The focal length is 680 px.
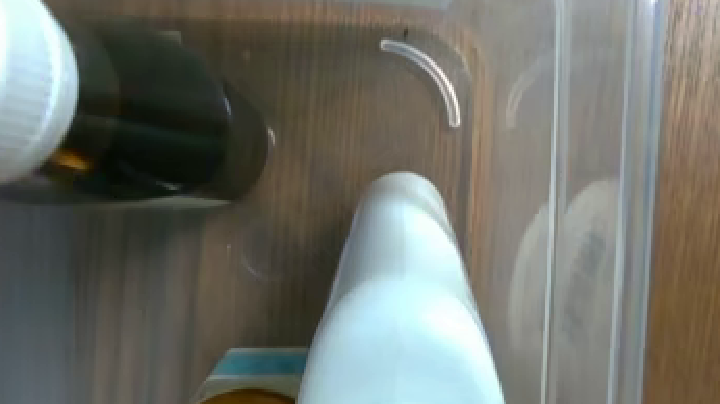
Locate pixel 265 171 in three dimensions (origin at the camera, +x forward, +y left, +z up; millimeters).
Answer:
(198, 27, 8)

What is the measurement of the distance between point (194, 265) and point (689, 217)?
0.15 metres

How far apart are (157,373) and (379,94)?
10.4cm

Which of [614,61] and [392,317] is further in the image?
[614,61]

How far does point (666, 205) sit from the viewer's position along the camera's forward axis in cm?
19.4

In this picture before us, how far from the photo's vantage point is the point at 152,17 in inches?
7.82

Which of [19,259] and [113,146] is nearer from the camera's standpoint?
[113,146]

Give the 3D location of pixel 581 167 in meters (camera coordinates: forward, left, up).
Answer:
(0.195, -0.065, 0.010)

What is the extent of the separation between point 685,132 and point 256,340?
0.14 m

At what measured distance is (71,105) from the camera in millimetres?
101

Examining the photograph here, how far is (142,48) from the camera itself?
5.05 inches

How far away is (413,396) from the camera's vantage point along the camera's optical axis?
0.09 meters

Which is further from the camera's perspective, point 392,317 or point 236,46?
point 236,46

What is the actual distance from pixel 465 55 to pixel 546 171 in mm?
41

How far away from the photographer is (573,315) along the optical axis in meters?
0.20

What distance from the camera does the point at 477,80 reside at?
0.20 m

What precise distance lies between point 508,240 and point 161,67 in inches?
4.31

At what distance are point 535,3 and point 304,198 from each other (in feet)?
0.28

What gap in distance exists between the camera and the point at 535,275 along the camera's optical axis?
196 millimetres

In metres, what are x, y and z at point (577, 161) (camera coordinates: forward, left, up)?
(0.195, -0.064, 0.012)

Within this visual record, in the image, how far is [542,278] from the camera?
0.20 meters
